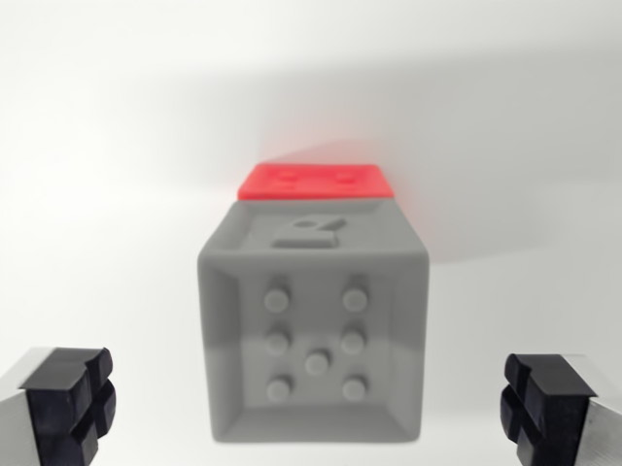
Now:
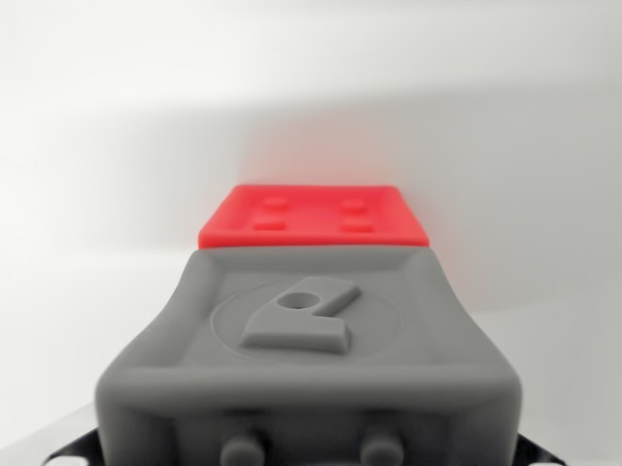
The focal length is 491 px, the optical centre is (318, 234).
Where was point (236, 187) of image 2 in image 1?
[257, 165]
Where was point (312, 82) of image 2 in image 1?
[314, 86]
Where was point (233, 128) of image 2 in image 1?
[256, 121]
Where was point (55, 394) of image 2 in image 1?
[115, 327]
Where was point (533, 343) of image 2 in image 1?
[482, 286]
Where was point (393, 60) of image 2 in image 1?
[374, 71]
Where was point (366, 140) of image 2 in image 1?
[355, 130]
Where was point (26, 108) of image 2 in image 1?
[102, 105]
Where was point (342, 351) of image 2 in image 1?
[332, 246]
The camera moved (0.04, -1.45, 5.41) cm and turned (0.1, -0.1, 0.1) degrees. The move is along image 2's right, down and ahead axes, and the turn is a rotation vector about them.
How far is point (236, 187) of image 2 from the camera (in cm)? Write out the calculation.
Same point in image 1: (257, 165)
Lens distortion: small
With the camera's turn undone = (257, 165) rotated by (-0.1, 0.1, -0.1) degrees = (258, 166)
Disparity in x = 258 - 236 = 22 px
Pixels from centre = 258 - 318 = -60 px
Depth = (focal length * move right - pixels from centre * move ahead) / disparity = (491 * 0.04 - (-60) * 5.41) / 22 = (19.64 - (-324.6)) / 22 = 344.24 / 22 = 15.6 cm
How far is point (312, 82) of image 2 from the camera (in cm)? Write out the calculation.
Same point in image 1: (314, 86)
Lens distortion: small
With the camera's turn undone = (314, 86) rotated by (-0.1, 0.1, -0.1) degrees = (315, 87)
Disparity in y = 87 - 82 = 5 px, too small to triangulate
Depth by eye ~ 15.3 cm
